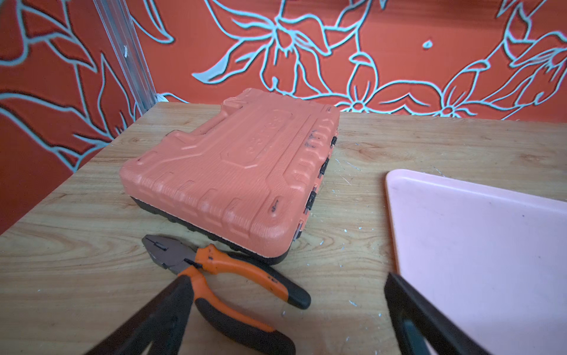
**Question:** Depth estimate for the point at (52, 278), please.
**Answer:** 17.5 cm

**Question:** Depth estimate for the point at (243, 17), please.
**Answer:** 39.2 cm

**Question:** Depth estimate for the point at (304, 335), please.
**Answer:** 15.5 cm

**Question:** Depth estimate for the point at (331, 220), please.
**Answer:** 23.8 cm

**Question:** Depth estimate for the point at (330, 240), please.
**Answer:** 21.8 cm

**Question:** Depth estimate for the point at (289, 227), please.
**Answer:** 16.6 cm

